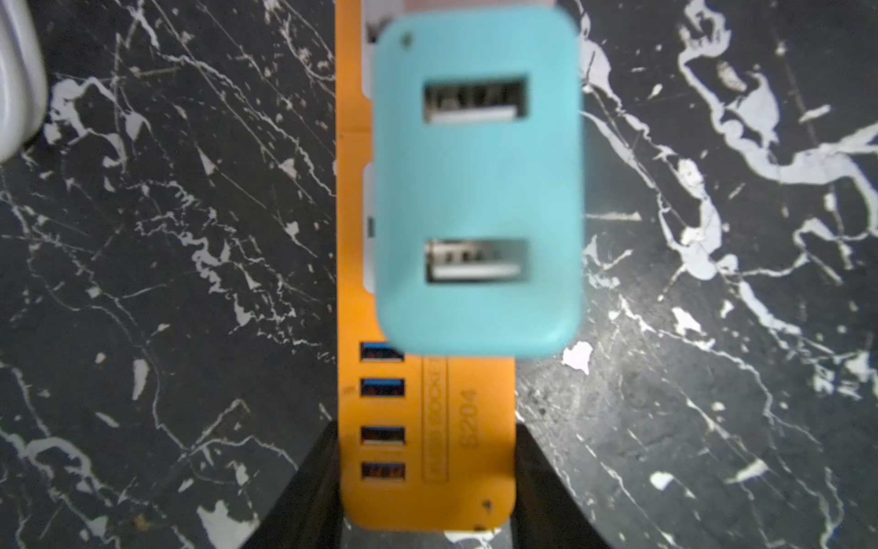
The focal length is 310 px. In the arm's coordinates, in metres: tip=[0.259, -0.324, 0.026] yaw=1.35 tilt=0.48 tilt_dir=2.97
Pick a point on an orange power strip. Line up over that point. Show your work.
Orange power strip: pixel (476, 456)
Where the gripper would land: (430, 443)
Gap right in the picture ≈ 0.012 m
Gap up in the picture ≈ 0.006 m, ignoring height (the point only appears below the landing spot because of the viewpoint)
Picture right, in the arm's axes = (cos(yaw), sin(yaw)) = (cos(1.35), sin(1.35)) = (0.219, 0.976)
Picture up, in the arm's axes = (-sin(yaw), cos(yaw)) = (-0.976, 0.219)
Move = gap right × picture right + gap up × picture up = 0.012 × (0.219, 0.976) + 0.006 × (-0.976, 0.219) = (-0.003, 0.013) m
Goal = tip + move = (0.259, -0.324) + (-0.003, 0.013) = (0.256, -0.311) m
Distance to move = √((-0.003)² + 0.013²) = 0.013 m
Lined up before moving (within 0.02 m)? 0.013 < 0.02, so yes
